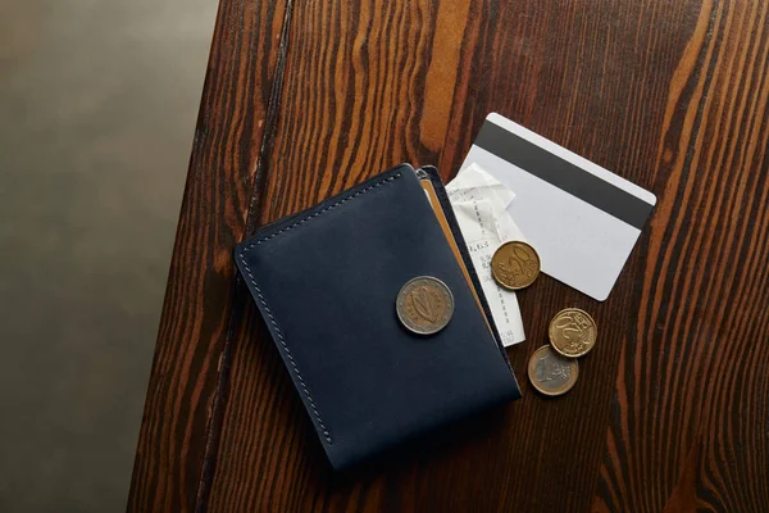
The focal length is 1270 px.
The depth of the white credit card at [565, 205] is 23 inches.
The estimated depth of the small silver-rimmed coin at [424, 305] from the camera is 22 inches.
The photo places the blue leather wallet at [360, 321] at a depth of 22 inches.
From where the picture was taken, the paper receipt at [486, 240] is about 23 inches away.
The camera sees the spot at [232, 358] at a depth of 22 inches.
The depth of the spot at [491, 227] is 23 inches.
From where the picture was taken, the spot at [606, 255] is about 23 inches away.
